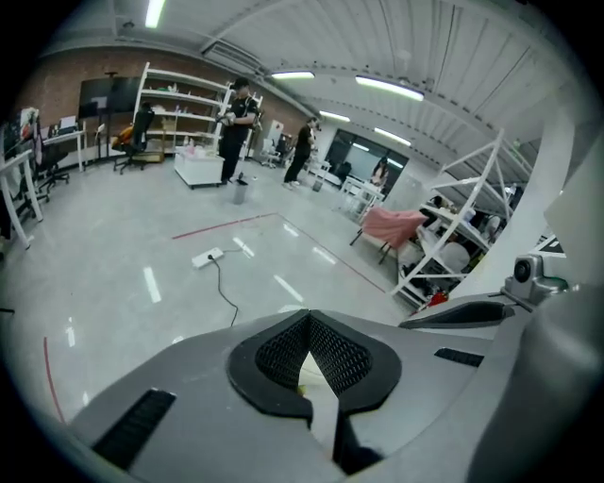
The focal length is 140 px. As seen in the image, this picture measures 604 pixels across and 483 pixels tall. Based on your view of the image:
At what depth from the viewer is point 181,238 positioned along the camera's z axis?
921 mm

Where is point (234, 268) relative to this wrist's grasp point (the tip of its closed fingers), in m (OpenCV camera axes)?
(-0.517, 0.139, 0.833)

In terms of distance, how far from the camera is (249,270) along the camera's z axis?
0.983 metres

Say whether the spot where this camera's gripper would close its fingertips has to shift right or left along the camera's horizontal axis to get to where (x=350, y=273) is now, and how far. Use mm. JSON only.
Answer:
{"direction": "right", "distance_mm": 447}

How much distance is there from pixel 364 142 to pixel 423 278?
18.799ft

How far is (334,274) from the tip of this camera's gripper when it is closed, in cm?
125.4

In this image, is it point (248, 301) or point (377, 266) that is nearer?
point (248, 301)

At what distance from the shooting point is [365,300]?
3.852 feet

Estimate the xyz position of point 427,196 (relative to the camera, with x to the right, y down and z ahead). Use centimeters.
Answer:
(439.2, -161.8, 411.9)

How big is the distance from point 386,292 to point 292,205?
1811 mm

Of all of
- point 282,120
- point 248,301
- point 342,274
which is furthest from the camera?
point 282,120

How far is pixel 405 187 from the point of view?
14.917ft

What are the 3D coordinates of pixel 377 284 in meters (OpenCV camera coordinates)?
(0.783, 0.472, 1.433)

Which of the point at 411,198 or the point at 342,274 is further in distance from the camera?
the point at 411,198

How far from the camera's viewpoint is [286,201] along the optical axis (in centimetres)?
230.4

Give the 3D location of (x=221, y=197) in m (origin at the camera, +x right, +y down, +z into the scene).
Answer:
(-1.084, -0.560, 1.626)

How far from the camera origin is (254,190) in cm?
220.4

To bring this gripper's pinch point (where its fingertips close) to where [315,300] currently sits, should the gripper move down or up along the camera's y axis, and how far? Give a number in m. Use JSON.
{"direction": "down", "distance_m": 0.380}

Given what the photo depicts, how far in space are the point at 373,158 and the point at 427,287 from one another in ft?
17.810

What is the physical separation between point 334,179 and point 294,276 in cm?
571.0

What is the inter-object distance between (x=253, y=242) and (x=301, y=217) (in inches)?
37.81

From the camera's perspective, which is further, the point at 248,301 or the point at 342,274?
the point at 342,274

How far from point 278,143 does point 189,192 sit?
406.2 cm

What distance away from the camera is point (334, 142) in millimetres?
5346

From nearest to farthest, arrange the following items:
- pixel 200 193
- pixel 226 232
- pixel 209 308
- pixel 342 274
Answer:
pixel 209 308 → pixel 226 232 → pixel 342 274 → pixel 200 193

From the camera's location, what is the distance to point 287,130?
4.489 metres

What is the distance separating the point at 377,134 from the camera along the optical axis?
4559 millimetres
